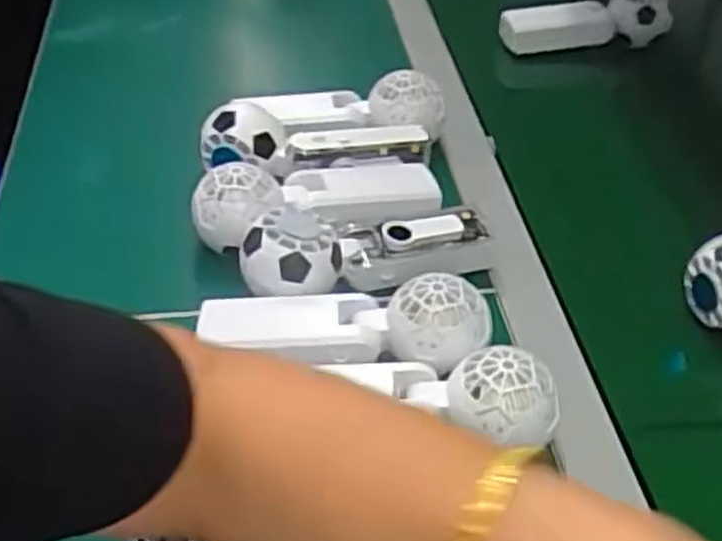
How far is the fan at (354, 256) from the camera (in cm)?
51.8
